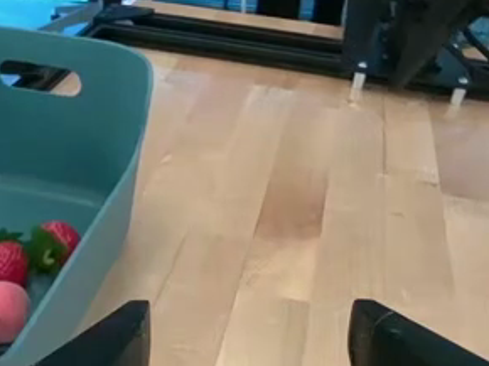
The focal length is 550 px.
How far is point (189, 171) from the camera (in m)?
0.46
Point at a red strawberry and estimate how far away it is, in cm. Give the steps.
Location: (54, 240)
Endpoints: (34, 266), (67, 223)
Size in pixels = √((67 − 34)² + (266 − 223)²) = 54 px
Real size ≈ 3.3 cm
Depth = focal length × real size ÷ size in pixels = 550 × 3.3 ÷ 54 = 33.6 cm
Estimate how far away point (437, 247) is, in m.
0.40
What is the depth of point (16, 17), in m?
2.97
